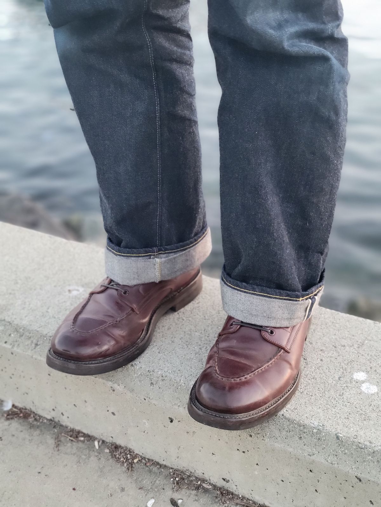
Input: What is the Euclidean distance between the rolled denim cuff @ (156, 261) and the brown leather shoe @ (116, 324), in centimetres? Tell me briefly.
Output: Roughly 11.4 cm.
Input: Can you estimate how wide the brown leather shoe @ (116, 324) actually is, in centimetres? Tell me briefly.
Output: About 12.2 cm across.
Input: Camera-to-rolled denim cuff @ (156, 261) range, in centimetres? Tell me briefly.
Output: The rolled denim cuff @ (156, 261) sits about 106.8 cm away.
